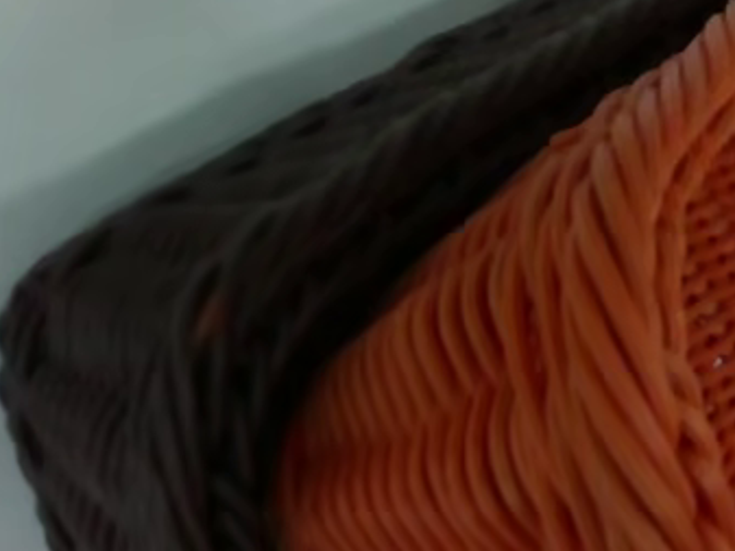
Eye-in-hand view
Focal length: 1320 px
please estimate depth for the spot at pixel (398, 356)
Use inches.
8.3 inches.
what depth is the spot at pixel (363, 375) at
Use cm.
21.6 centimetres.
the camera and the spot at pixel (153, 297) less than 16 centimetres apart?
No.
